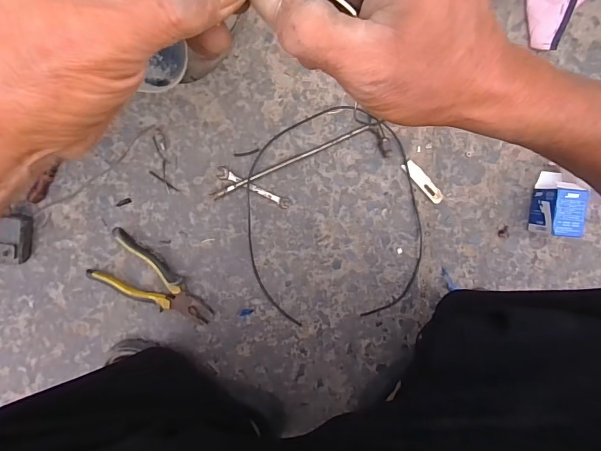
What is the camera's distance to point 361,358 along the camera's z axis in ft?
2.100

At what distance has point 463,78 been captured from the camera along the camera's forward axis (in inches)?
6.48

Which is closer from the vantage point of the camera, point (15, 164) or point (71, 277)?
point (15, 164)

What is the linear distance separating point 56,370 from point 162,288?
214 millimetres

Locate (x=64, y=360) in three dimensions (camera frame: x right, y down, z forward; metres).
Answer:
(-0.367, 0.211, 0.655)

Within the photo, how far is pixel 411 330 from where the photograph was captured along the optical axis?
63.6 centimetres

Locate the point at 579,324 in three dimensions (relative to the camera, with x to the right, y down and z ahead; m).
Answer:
(0.199, 0.071, 0.267)

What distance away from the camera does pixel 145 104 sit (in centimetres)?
61.4

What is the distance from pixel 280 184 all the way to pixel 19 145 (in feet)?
1.516

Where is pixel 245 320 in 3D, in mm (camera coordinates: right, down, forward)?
(-85, 151, 638)

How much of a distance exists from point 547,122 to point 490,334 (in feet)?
0.703

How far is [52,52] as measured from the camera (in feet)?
0.458

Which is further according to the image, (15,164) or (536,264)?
(536,264)

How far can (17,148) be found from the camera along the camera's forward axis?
6.41 inches

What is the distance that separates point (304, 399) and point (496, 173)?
0.479 meters

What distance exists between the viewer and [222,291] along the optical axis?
0.636 metres

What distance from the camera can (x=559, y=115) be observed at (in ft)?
0.572

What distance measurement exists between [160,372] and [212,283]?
0.472ft

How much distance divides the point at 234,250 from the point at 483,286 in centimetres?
40.8

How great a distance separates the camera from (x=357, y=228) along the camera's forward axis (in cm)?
62.3
